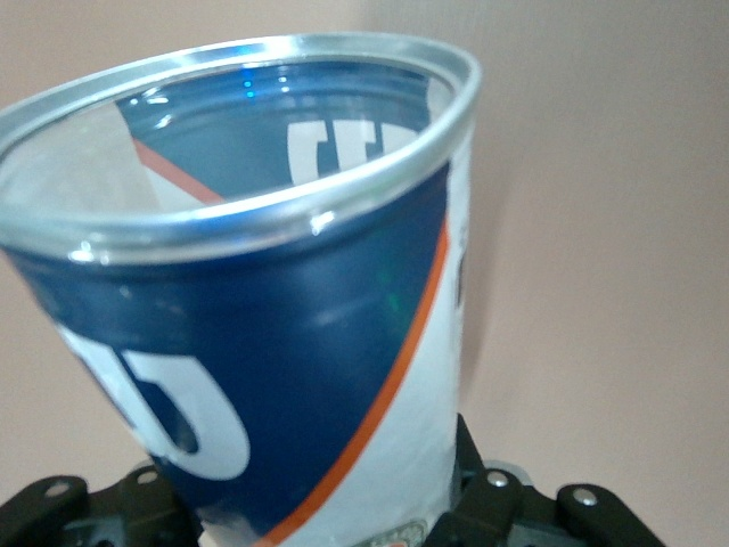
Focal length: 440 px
The depth of pixel 655,335 is 25.5 centimetres.
From the camera's viewpoint, the farther of pixel 596,368 and pixel 154,349 is pixel 596,368.
Pixel 196,205 appears at a camera distance of 13.0 centimetres.
Pixel 271,388 appears at a camera distance of 7.4 centimetres.
From the camera's viewpoint, the closer of pixel 255,237 and pixel 393,372 is pixel 255,237.
